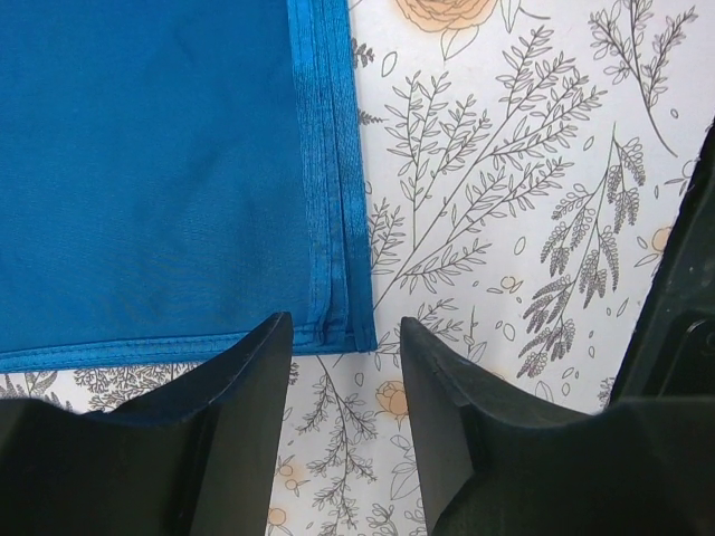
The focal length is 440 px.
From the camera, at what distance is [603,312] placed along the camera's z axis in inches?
7.60

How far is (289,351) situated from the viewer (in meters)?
0.15

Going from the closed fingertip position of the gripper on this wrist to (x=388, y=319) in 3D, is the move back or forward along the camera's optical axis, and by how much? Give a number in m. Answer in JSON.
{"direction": "forward", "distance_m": 0.044}

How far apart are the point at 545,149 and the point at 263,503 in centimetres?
15.8

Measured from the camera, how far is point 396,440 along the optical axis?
0.21 meters

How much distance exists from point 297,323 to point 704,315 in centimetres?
18.0

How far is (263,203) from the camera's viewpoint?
174 millimetres

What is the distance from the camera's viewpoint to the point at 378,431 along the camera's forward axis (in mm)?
211

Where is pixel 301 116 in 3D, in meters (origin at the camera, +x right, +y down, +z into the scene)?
(-0.018, -0.058, 0.163)

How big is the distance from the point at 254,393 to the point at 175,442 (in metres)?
0.04

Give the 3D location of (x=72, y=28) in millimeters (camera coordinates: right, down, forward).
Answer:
(-99, -88, 156)

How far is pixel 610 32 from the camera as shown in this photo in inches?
6.28

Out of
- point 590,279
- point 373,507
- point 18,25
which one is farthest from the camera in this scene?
point 373,507

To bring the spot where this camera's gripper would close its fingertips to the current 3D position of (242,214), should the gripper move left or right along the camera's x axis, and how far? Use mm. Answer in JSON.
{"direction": "left", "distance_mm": 41}

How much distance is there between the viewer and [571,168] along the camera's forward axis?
174 mm

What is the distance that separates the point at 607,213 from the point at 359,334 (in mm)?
114

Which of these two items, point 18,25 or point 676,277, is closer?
point 18,25

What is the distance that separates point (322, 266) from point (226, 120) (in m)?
0.07

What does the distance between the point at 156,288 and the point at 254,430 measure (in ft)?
0.37

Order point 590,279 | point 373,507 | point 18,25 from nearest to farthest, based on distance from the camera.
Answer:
1. point 18,25
2. point 590,279
3. point 373,507

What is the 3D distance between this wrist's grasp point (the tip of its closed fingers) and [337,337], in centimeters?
2.8

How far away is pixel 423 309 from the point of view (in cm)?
19.2

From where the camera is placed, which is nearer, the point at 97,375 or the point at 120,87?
the point at 120,87

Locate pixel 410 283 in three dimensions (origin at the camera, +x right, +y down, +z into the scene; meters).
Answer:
(0.026, 0.005, 0.188)

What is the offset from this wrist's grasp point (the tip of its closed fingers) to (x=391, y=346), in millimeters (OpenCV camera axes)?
(21, 16, 48)

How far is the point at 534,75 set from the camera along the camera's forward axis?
0.536 ft
